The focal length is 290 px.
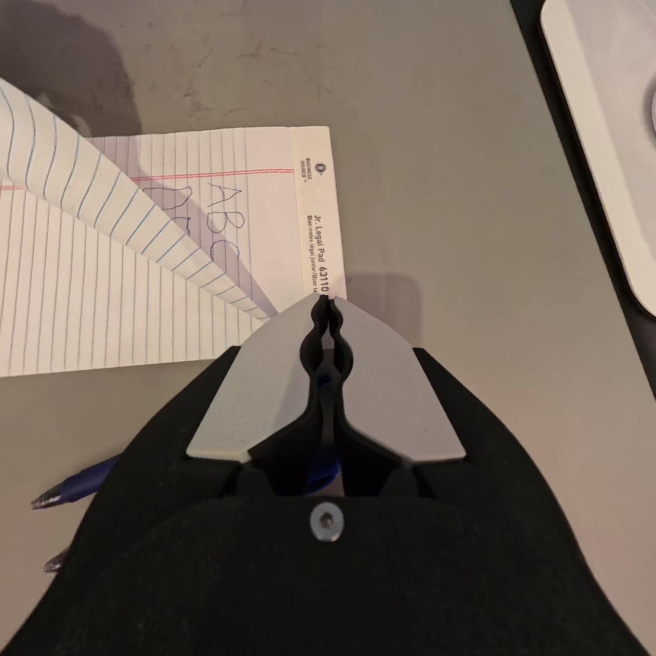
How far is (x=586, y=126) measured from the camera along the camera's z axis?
16.6 centimetres

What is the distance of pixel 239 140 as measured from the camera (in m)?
0.162

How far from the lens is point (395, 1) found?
17.9 cm

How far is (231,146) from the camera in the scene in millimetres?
162

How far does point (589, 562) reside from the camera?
5.40 inches

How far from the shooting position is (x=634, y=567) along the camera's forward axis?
0.137 metres

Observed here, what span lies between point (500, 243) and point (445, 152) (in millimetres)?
62

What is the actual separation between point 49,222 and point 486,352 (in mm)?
243

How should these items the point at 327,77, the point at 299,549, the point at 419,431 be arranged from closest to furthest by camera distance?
1. the point at 299,549
2. the point at 419,431
3. the point at 327,77

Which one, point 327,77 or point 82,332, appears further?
point 327,77

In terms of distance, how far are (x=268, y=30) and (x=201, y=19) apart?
1.65 inches

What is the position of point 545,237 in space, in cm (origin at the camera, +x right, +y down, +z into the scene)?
(12.2, -5.1, 16.0)

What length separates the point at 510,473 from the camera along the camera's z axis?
2.38 inches

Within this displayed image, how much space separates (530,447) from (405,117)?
0.641ft

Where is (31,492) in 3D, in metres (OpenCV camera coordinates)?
(-0.138, 0.077, 0.135)

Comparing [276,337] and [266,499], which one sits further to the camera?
[276,337]

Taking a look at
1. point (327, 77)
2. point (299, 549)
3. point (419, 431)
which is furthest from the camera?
point (327, 77)

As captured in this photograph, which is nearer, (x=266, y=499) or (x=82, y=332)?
(x=266, y=499)

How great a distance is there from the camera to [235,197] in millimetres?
157

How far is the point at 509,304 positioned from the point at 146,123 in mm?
229

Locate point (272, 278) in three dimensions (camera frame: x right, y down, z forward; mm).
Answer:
(-30, -26, 151)

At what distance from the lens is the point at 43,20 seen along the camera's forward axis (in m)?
0.171

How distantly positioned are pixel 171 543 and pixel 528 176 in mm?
222
